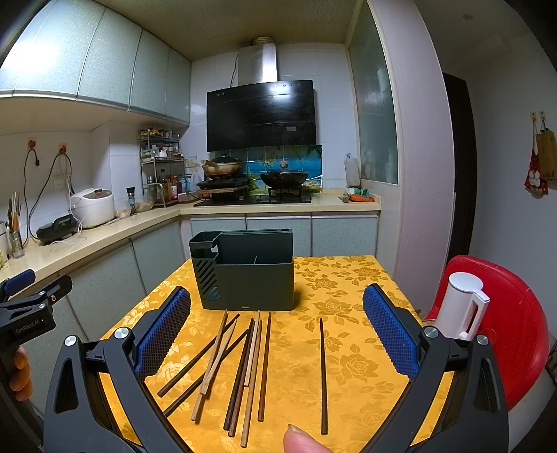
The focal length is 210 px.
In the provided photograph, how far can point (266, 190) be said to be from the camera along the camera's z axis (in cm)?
169.9

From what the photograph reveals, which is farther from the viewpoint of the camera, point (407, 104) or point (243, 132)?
point (243, 132)

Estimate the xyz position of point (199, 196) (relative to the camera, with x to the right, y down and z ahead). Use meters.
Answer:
(-0.618, -0.263, 1.632)

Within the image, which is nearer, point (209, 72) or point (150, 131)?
point (150, 131)

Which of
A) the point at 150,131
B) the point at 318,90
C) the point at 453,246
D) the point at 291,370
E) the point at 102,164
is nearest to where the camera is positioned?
the point at 291,370

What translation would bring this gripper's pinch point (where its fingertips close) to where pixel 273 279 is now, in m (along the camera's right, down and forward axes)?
(-0.006, 0.063, 0.288)

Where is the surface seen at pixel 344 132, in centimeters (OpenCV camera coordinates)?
(53.1, -75.3, 149.6)

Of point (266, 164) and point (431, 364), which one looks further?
point (266, 164)

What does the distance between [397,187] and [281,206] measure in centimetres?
60.5

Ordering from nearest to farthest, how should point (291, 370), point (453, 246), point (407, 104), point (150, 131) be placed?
point (291, 370)
point (407, 104)
point (453, 246)
point (150, 131)

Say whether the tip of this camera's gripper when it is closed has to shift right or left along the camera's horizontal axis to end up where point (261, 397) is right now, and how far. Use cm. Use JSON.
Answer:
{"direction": "left", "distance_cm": 2.1}

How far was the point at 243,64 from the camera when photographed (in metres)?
1.356

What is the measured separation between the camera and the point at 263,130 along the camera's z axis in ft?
4.791

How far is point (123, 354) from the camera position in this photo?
5.2 cm

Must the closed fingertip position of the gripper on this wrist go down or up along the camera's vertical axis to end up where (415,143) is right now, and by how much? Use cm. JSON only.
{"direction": "up", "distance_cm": 40.2}

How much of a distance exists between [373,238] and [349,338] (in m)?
0.903

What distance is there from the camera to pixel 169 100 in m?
1.282

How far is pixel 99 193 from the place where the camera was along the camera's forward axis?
0.885m

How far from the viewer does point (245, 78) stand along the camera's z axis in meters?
1.384

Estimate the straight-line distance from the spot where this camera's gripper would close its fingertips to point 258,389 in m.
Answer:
0.226

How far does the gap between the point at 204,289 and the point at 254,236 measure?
6.27 inches

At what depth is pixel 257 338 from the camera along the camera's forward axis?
353 millimetres

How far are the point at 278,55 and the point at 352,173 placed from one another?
1.188 m

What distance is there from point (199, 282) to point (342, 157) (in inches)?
57.97

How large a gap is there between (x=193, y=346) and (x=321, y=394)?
0.238m

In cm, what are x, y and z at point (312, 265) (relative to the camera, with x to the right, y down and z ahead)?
(11.3, 11.3, 65.6)

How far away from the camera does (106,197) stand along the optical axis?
91.1cm
